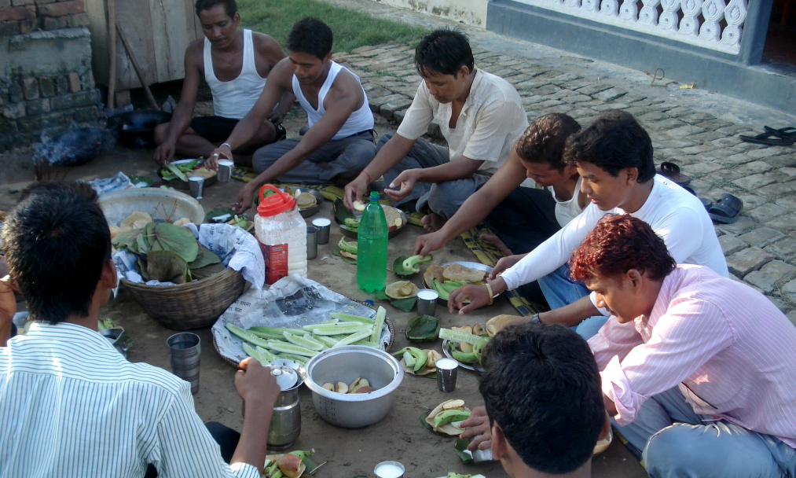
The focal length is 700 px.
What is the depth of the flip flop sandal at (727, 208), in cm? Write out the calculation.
Opposite edges: (732, 195), (716, 223)
Actual size ≈ 23.9 cm
Size in pixels = √((732 - 716)² + (223 - 195)²) = 32 px
Depth = focal length · actual size / size in pixels = 700 · 23.9 / 32 = 522.8 cm
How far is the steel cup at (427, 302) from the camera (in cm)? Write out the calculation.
Opposite edges: (428, 288), (428, 315)
Actual size ≈ 15.3 cm
Size in pixels = 315 - 288 = 27 px
Depth = focal length · actual size / size in pixels = 700 · 15.3 / 27 = 396.7 cm
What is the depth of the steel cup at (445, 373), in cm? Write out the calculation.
Opposite edges: (446, 357), (446, 392)
Actual size ≈ 17.2 cm
Size in pixels = 392 - 357 = 35 px
Depth = focal length · actual size / size in pixels = 700 · 17.2 / 35 = 344.0 cm
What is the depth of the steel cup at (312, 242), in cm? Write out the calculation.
Opposite edges: (311, 225), (312, 259)
Actual size ≈ 22.6 cm
Size in pixels = √((312 - 311)² + (259 - 225)²) = 34 px
Depth = focal length · actual size / size in pixels = 700 · 22.6 / 34 = 465.3 cm
